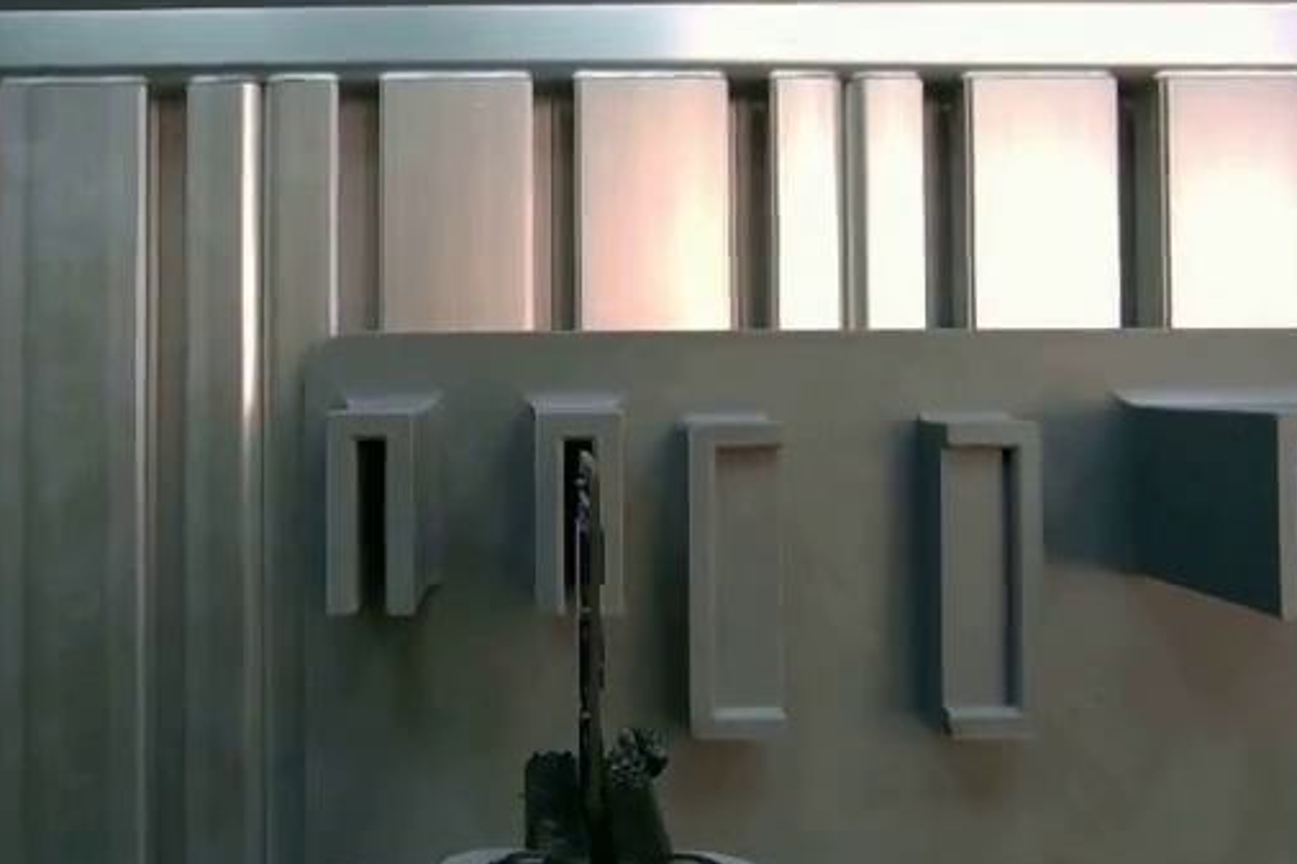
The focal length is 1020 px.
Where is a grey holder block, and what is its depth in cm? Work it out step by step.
Location: (985, 516)
Edge pixels: (979, 416), (992, 737)
Apparent span = sqrt((992 - 979)**2 + (737 - 416)**2) = 321 px
Physical span ~ 5.9 cm
Distance = focal length * physical span / apparent span = 1020 * 5.9 / 321 = 18.7 cm
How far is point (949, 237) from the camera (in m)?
0.207
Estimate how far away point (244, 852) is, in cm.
20.4
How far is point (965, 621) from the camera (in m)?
0.189
